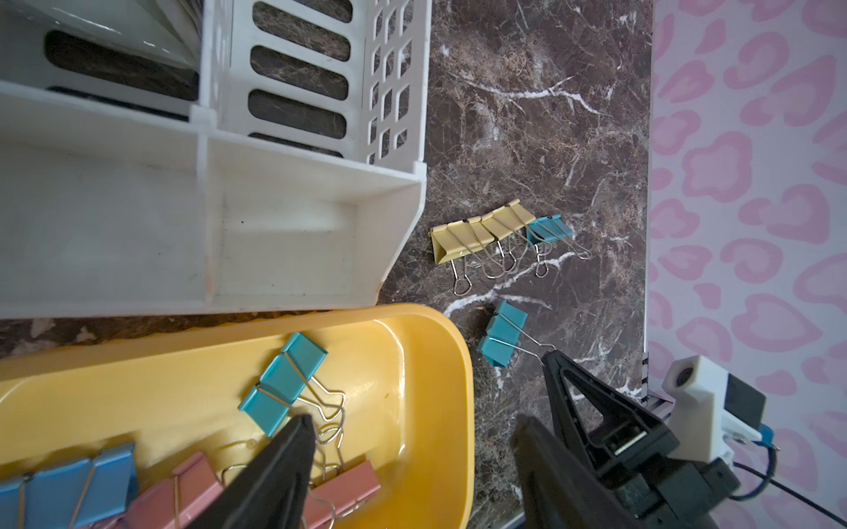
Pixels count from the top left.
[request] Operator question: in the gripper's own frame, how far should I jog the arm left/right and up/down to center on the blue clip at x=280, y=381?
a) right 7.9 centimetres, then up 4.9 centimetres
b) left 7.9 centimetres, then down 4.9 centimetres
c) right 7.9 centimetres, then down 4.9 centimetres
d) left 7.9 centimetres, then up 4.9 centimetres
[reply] b) left 7.9 centimetres, then down 4.9 centimetres
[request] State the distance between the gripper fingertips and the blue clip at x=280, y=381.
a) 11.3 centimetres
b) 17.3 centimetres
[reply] a) 11.3 centimetres
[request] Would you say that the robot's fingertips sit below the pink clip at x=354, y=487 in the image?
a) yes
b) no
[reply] b) no
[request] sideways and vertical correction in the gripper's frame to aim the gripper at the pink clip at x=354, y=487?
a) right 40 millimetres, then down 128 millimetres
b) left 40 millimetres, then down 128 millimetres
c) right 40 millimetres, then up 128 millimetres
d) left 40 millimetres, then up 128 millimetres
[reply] b) left 40 millimetres, then down 128 millimetres
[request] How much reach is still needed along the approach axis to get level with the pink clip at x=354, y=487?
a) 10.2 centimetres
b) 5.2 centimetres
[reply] b) 5.2 centimetres
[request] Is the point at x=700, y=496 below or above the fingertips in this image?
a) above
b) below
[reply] b) below
